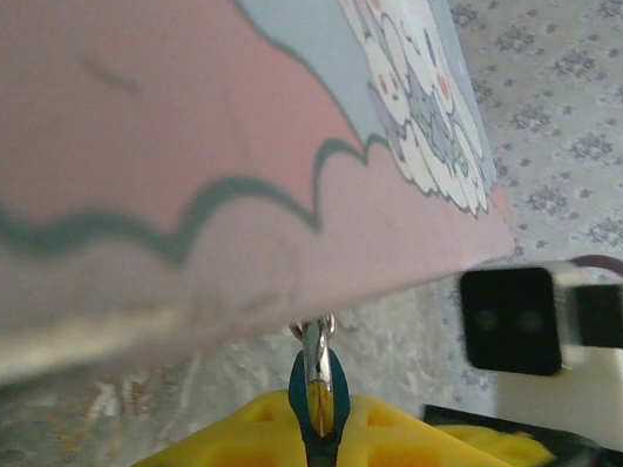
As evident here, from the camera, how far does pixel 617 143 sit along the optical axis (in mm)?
590

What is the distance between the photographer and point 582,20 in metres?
0.61

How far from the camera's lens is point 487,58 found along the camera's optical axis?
65.5cm

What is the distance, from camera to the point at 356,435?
7.2cm

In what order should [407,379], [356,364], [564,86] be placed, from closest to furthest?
1. [356,364]
2. [407,379]
3. [564,86]

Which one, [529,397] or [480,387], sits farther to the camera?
[480,387]

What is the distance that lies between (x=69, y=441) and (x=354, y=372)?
20.0 centimetres

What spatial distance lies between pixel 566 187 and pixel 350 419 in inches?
24.92

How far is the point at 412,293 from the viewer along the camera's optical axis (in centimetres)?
48.0

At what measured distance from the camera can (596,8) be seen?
1.991 ft

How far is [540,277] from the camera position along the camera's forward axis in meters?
0.15

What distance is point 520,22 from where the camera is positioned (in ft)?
2.10

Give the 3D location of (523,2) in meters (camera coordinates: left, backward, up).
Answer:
(-0.291, -0.640, 0.315)

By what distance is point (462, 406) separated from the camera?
0.65 meters

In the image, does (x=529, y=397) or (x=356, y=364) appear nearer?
(x=529, y=397)

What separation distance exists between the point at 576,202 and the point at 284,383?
21.77 inches

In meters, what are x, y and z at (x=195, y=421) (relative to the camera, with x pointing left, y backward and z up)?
(0.037, -0.143, -0.060)

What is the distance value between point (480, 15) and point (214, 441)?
727mm

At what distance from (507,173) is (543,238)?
0.10 metres

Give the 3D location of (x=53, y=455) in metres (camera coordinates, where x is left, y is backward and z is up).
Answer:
(0.057, -0.099, -0.049)

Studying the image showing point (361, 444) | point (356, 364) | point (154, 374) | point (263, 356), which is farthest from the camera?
point (356, 364)

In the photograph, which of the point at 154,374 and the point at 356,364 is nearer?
the point at 154,374

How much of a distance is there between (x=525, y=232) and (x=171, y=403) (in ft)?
1.95
